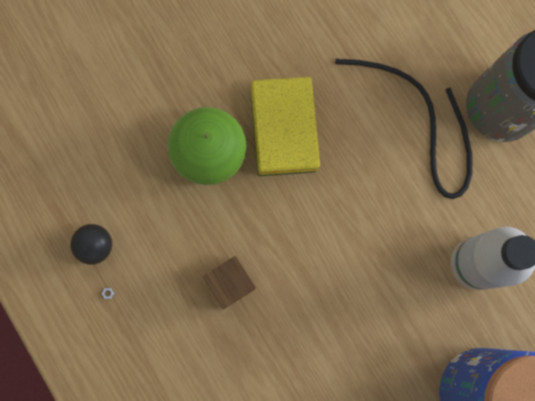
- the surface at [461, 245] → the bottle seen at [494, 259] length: 8.3 centimeters
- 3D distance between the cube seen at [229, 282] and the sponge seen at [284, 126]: 16.6 centimeters
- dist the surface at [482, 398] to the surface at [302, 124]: 30.9 centimeters
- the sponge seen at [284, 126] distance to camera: 74.9 centimeters
